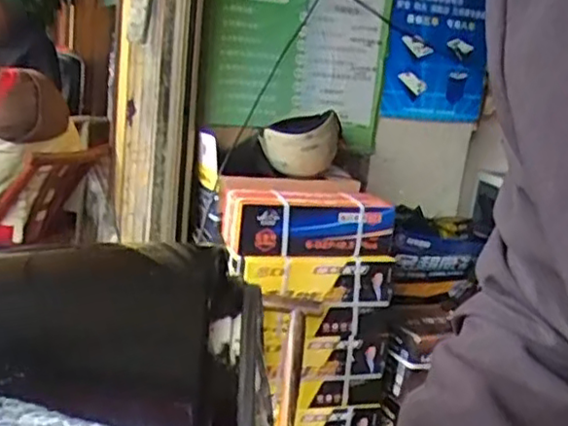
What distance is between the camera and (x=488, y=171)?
255.4 centimetres

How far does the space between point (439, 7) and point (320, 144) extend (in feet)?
2.73

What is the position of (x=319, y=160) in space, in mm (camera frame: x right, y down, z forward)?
(102, -149, 1886)

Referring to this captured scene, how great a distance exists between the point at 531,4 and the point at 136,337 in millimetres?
183

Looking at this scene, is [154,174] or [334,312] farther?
[154,174]

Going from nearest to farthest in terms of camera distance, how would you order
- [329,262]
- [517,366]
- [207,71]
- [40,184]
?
[517,366], [329,262], [207,71], [40,184]

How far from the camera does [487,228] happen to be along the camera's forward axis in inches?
91.41

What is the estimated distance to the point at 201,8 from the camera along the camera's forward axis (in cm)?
194.0

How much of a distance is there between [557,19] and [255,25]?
6.459 feet

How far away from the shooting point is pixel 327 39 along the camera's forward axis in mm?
2205

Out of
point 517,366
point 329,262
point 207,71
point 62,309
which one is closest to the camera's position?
point 62,309

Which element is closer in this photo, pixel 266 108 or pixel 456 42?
pixel 266 108

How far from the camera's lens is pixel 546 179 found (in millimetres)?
232

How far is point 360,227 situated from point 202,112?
0.61 m

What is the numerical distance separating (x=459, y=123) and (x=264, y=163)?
0.90 meters

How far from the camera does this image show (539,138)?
23.2 cm

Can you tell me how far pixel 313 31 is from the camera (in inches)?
85.72

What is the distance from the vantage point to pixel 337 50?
2223mm

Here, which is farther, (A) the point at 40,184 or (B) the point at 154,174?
(A) the point at 40,184

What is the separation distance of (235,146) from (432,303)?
809 millimetres

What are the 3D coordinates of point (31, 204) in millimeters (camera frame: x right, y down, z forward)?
(-876, -29, 2322)

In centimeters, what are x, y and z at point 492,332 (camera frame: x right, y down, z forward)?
(11.2, 6.4, 35.0)

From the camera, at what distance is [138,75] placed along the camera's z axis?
2260mm
